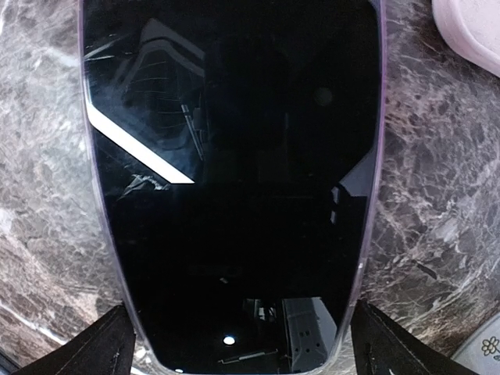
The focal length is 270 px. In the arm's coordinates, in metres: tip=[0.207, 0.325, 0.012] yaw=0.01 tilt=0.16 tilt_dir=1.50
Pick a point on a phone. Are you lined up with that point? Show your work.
Phone: pixel (234, 156)
Spot straight below the gripper: (243, 324)
Offset right in the image ≈ -0.002 m
Offset up in the image ≈ 0.065 m
Image right, in the arm's axes = (cos(yaw), sin(yaw)) = (cos(0.01), sin(0.01)) = (1.000, 0.010)
Image up, in the arm's axes = (-sin(yaw), cos(yaw)) = (-0.010, 1.000)
Move = offset right · image right + offset up · image up = -0.002 · (1.000, 0.010) + 0.065 · (-0.010, 1.000) = (-0.003, 0.065) m
Target = tip + move = (0.207, 0.325) + (-0.003, 0.065) = (0.204, 0.390) m
Distance to move = √((-0.003)² + 0.065²) = 0.065 m
Lined up (within 0.02 m)? 0.065 ≥ 0.02, so no
